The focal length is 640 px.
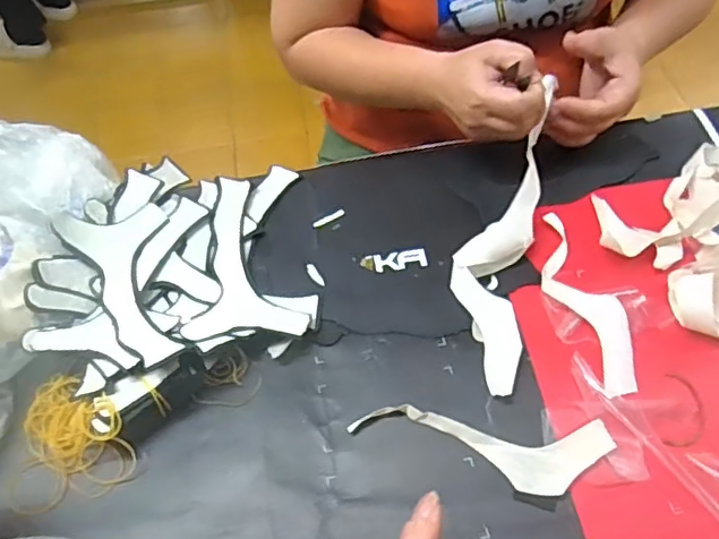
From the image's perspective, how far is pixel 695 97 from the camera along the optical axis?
1762mm

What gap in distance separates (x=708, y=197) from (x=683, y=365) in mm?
149

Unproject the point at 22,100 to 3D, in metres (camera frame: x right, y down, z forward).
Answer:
(-0.899, -0.450, 1.673)

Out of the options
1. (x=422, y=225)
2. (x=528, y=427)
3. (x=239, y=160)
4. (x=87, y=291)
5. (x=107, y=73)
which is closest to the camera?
(x=528, y=427)

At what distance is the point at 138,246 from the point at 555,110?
1.199ft

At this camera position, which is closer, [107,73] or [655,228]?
[655,228]

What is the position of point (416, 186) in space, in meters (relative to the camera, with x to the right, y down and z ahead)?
(0.052, -0.077, 0.593)

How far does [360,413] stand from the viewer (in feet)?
1.500

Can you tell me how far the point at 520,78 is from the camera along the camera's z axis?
519 mm

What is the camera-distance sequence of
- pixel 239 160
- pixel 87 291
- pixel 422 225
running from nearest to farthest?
pixel 87 291 < pixel 422 225 < pixel 239 160

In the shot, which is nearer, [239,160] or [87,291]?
[87,291]

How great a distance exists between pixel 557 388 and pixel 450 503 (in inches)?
4.44

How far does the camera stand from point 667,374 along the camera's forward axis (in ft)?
1.514

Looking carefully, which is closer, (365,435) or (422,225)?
(365,435)

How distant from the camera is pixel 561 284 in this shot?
0.508 meters

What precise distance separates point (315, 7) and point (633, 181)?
1.137 ft

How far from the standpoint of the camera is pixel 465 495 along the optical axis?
42.1 cm

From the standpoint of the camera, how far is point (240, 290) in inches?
20.18

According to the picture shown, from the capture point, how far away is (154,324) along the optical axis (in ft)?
1.545

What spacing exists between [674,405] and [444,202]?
248 mm

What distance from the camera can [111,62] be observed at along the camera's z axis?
1.932m

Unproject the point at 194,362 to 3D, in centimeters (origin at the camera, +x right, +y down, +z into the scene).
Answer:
(-12.3, 6.9, 46.6)

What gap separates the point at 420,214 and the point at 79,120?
4.579ft
